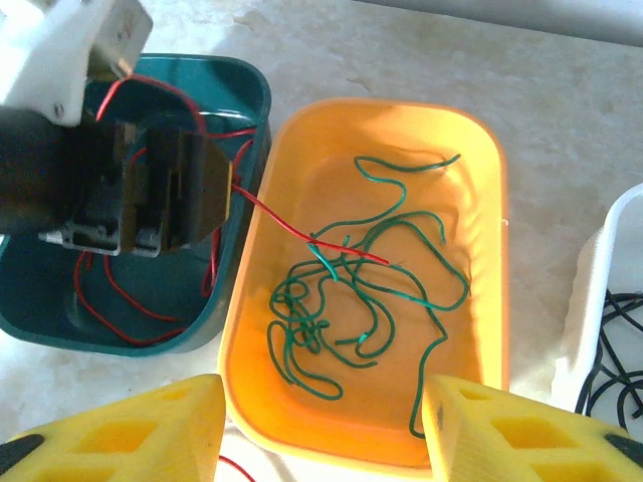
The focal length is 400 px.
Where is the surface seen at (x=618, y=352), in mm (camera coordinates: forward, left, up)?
(272, -207, -75)

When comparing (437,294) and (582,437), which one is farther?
(437,294)

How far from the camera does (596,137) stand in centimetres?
34.5

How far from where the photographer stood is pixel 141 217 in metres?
0.18

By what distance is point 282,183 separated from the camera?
11.73 inches

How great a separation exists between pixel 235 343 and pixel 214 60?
231 mm

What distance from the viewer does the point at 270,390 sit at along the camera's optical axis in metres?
0.27

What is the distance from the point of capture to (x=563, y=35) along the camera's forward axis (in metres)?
0.39

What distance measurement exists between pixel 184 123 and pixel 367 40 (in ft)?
0.68

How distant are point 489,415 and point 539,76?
0.40m

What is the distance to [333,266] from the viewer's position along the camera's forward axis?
30.7cm

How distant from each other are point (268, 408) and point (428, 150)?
0.752 ft

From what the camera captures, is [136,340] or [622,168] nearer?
[136,340]

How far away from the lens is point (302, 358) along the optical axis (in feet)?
0.94

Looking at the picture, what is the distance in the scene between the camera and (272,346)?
280mm

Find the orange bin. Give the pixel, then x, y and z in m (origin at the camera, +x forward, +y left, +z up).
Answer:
(483, 131), at (0.278, -0.114, 0.081)

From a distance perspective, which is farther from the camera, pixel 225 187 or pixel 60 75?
pixel 225 187

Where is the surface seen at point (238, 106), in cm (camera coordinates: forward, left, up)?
(36.3, 7.6, 12.7)
